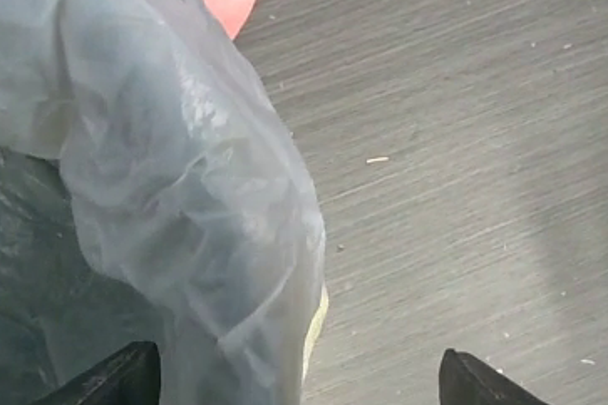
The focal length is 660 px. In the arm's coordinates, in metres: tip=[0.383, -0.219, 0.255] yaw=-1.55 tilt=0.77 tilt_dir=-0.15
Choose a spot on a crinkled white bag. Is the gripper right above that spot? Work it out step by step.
Crinkled white bag: at (36, 171)
Spot straight below the gripper: (233, 262)
Offset right in the image ≈ -0.103 m
Offset up in the image ≈ 0.049 m
Image right, in the arm's axes = (cos(yaw), sin(yaw)) = (cos(-1.55), sin(-1.55)) = (0.021, -1.000)
Image up, in the arm's axes = (-sin(yaw), cos(yaw)) = (1.000, 0.021)
Move = offset right × image right + offset up × image up = -0.103 × (0.021, -1.000) + 0.049 × (1.000, 0.021) = (0.047, 0.104) m
Goal = tip + move = (0.383, -0.219) + (0.047, 0.104) = (0.430, -0.115) m
Distance to move = √(0.047² + 0.104²) = 0.114 m
Lined up (within 0.02 m)? 0.114 ≥ 0.02, so no
